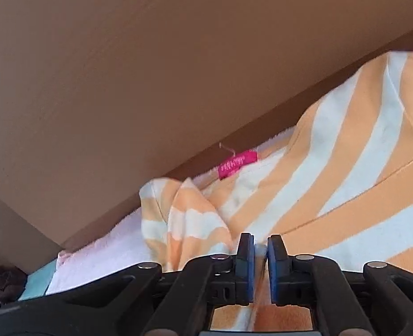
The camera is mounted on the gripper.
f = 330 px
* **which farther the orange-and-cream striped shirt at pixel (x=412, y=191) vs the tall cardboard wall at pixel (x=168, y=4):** The tall cardboard wall.
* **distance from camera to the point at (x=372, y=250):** 11.1 cm.
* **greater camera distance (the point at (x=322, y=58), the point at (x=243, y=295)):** The point at (x=322, y=58).
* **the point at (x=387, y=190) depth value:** 12.4 cm.
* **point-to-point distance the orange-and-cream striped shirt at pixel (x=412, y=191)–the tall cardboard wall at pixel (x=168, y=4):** 21.5 cm.
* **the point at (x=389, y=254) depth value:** 10.4 cm.
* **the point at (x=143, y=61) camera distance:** 27.1 cm.
